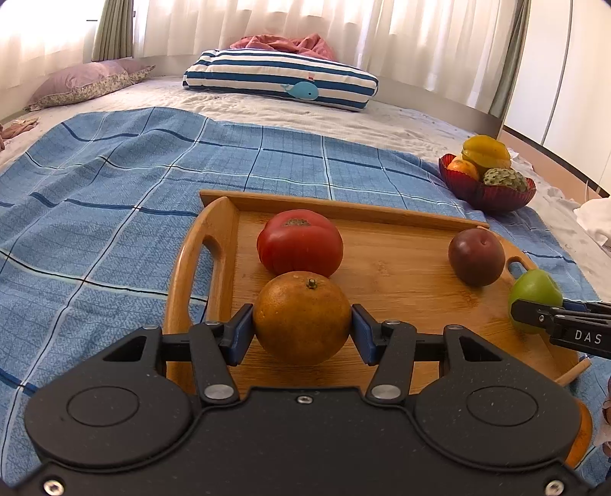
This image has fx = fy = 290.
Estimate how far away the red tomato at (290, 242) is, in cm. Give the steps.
Physical size ≈ 6.5 cm
Edges: (256, 241), (343, 244)
Apparent size = √((343 − 256)² + (244 − 241)²) = 87 px
Depth = focal length × physical size / apparent size = 290 × 6.5 / 87 = 21.7 cm
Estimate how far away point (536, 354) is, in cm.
18.9
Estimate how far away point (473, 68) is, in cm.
124.0
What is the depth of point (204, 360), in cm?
7.5
